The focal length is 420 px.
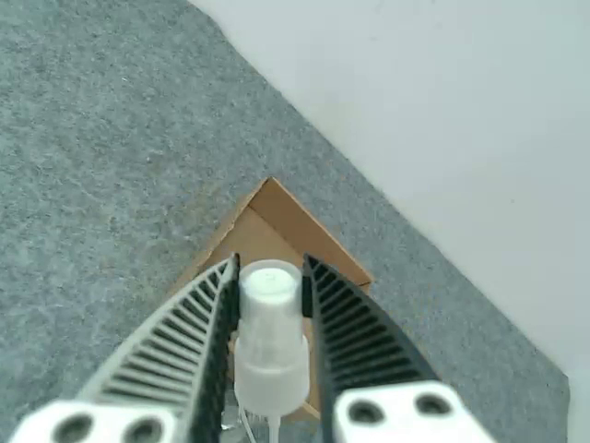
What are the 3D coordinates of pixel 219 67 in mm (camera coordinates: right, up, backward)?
(-91, 194, -514)

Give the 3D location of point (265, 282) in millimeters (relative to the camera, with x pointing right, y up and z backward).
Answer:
(-9, -18, -132)

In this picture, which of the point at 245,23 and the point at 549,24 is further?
the point at 245,23

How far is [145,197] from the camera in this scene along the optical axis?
39.0cm

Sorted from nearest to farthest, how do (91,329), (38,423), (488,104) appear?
(38,423) < (91,329) < (488,104)

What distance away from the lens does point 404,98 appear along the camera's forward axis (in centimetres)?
56.0

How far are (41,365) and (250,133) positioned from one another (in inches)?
12.75

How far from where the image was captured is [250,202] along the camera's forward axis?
0.46 m

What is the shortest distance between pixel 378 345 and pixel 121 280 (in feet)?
1.00

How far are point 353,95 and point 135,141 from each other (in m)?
0.32

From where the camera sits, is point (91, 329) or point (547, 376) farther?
point (547, 376)

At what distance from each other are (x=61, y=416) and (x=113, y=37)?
1.496 feet

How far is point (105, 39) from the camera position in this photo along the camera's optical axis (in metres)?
0.43

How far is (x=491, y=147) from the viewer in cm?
54.9

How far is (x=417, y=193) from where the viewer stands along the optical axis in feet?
2.17

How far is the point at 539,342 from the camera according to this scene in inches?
29.82

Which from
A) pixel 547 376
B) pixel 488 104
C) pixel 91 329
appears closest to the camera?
pixel 91 329

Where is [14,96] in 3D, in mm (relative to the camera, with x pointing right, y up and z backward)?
(-237, 109, -353)

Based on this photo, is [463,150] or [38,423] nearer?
[38,423]

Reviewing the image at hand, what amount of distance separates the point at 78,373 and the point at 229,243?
181mm

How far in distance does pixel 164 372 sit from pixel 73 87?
38.4cm

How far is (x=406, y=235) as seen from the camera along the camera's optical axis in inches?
25.51

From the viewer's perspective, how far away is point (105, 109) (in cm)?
39.9
